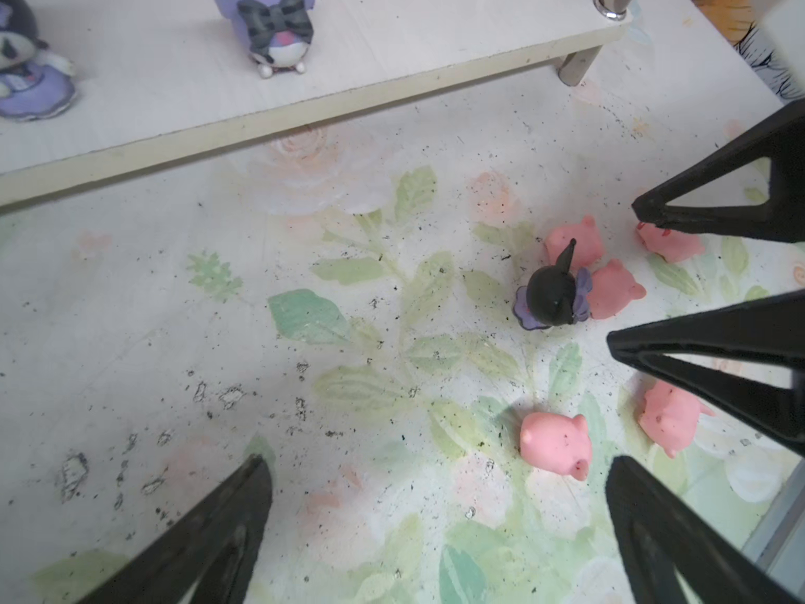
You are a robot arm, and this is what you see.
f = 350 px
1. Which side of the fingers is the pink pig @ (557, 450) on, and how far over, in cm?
My estimate is 6.7 cm to the right.
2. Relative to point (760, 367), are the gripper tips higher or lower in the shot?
In the shot, the gripper tips appear lower than point (760, 367).
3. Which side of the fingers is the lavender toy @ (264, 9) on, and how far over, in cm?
My estimate is 7.6 cm to the left.
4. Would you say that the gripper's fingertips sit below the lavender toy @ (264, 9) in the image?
Yes.
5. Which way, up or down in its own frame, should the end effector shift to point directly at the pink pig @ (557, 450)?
Move down.
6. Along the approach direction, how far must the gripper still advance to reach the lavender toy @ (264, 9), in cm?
Approximately 12.9 cm.
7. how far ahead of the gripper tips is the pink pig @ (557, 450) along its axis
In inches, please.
That'd be 3.0 in.
